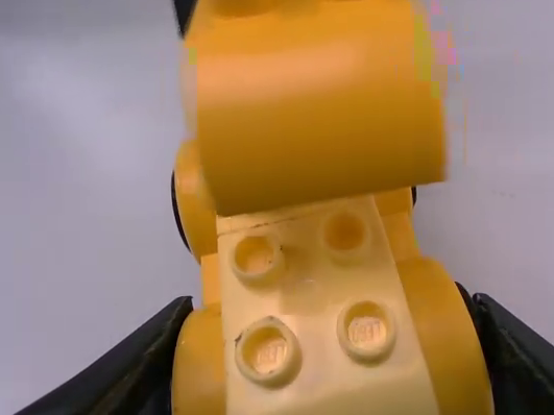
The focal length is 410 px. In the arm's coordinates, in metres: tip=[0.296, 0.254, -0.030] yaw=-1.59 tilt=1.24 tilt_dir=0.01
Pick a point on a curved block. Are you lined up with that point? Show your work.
Curved block: pixel (315, 114)
Spot straight below the gripper: (335, 319)
Error right in the picture ~ 0.004 m
Error up in the picture ~ -0.001 m
Picture right, in the arm's axes = (cos(yaw), sin(yaw)) = (cos(-1.59), sin(-1.59)) = (-0.019, -1.000)
Picture up, in the arm's axes = (-sin(yaw), cos(yaw)) = (1.000, -0.019)
Move = error right * picture right + error up * picture up = 0.004 * (-0.019, -1.000) + (-0.001) * (1.000, -0.019) = (-0.001, -0.004) m
New position = tip + move = (0.296, 0.254) + (-0.001, -0.004) = (0.295, 0.250) m
Length of the move = sqrt((-0.001)**2 + (-0.004)**2) = 0.004 m
Lined up (within 0.02 m)? 0.004 < 0.02, so yes
